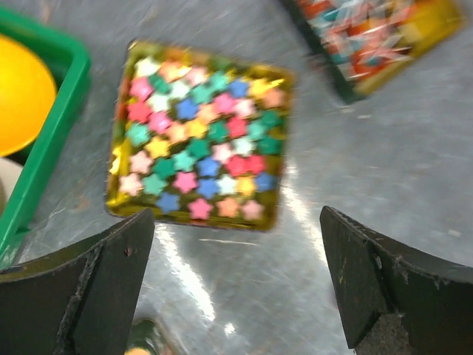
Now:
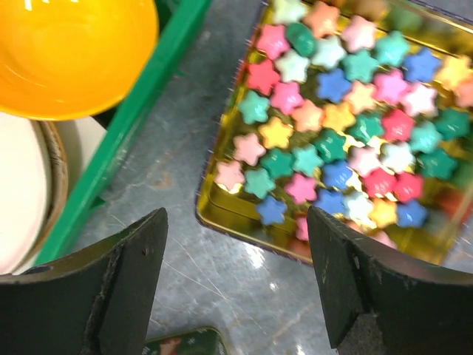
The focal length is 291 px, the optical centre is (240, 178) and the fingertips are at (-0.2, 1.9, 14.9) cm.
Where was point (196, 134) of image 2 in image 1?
[100, 162]
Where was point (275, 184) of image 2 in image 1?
[165, 182]
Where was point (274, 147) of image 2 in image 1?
[158, 157]
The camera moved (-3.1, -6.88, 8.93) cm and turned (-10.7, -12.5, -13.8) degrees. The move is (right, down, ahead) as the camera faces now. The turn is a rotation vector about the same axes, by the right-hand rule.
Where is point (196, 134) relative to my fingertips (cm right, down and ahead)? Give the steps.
In image 1: (100, 162)
Lens distortion: small
Corrected for the turn = (100, 162) rotated by (10.7, 12.5, 13.8) degrees = (182, 85)
Parallax in y = 85 - 134 = -49 px
Pixels from centre = 85 - 178 = -93 px
Depth = (focal length × move down - pixels from centre × move ahead) / parallax = (291 × (-6.88) - (-93) × 8.93) / (-49) = (-2002.08 - (-830.49)) / (-49) = -1171.59 / (-49) = 23.9 cm
Right of the camera = (x - centre x) × depth / focal length = (196 - 240) × 23.9 / 291 = -3.6 cm
Down from the camera = (y - centre y) × depth / focal length = (134 - 178) × 23.9 / 291 = -3.6 cm
From the fingertips = (right, down, depth) - fingertips = (-3.6, -3.6, 23.9) - (-0.2, 1.9, 14.9) = (-3.4, -5.5, 9.0) cm
If I closed now, would that point be between the fingertips? no
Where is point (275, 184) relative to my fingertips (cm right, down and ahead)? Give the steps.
In image 1: (165, 182)
Lens distortion: small
Corrected for the turn = (165, 182) rotated by (10.7, 12.5, 13.8) degrees = (237, 118)
Parallax in y = 118 - 184 = -66 px
Pixels from centre = 118 - 178 = -60 px
Depth = (focal length × move down - pixels from centre × move ahead) / parallax = (291 × (-6.88) - (-60) × 8.93) / (-66) = (-2002.08 - (-535.8)) / (-66) = -1466.28 / (-66) = 22.2 cm
Right of the camera = (x - centre x) × depth / focal length = (275 - 240) × 22.2 / 291 = 2.7 cm
Down from the camera = (y - centre y) × depth / focal length = (184 - 178) × 22.2 / 291 = 0.5 cm
From the fingertips = (right, down, depth) - fingertips = (2.7, 0.5, 22.2) - (-0.2, 1.9, 14.9) = (2.9, -1.4, 7.3) cm
If I closed now, would that point be between the fingertips? no
